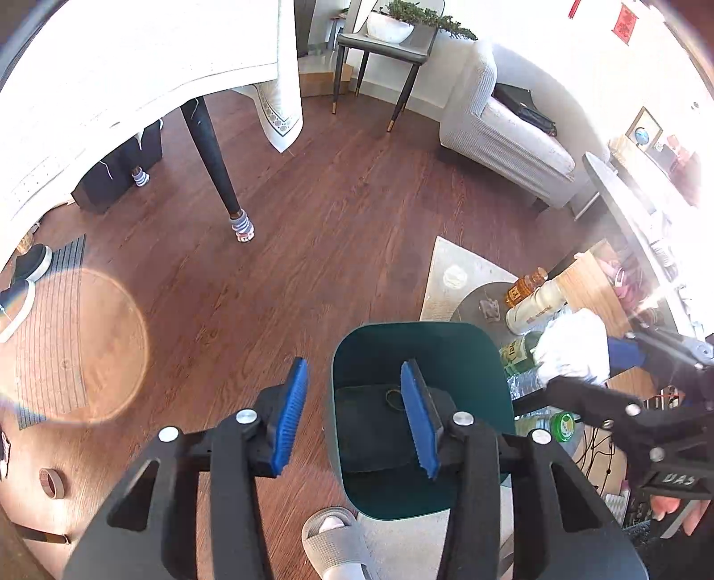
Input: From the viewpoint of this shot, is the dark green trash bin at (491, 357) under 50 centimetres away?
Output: yes
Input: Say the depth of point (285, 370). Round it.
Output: 53 centimetres
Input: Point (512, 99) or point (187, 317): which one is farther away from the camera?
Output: point (512, 99)
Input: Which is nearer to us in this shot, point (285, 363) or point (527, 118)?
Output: point (285, 363)
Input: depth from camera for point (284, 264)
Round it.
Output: 66 centimetres
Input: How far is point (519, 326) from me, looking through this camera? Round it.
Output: 51 centimetres
